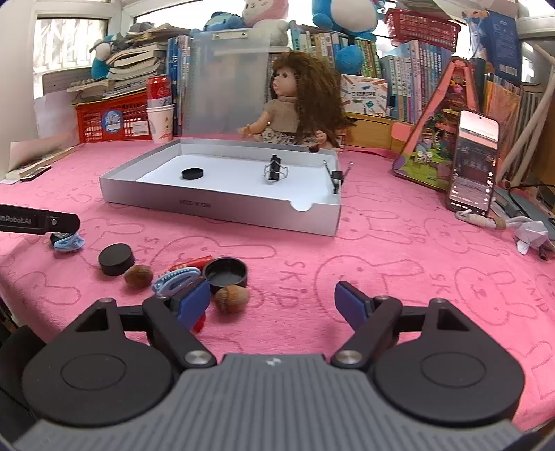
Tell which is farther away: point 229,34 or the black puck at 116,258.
Point 229,34 is more distant.

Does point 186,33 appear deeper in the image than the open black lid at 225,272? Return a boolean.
True

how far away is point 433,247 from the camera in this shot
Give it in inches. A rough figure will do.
I'd estimate 10 inches.

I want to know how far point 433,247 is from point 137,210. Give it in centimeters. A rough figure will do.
Around 34 centimeters.

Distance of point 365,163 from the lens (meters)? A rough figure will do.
Roughly 0.51 meters from the viewpoint.

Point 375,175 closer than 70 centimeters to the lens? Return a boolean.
True

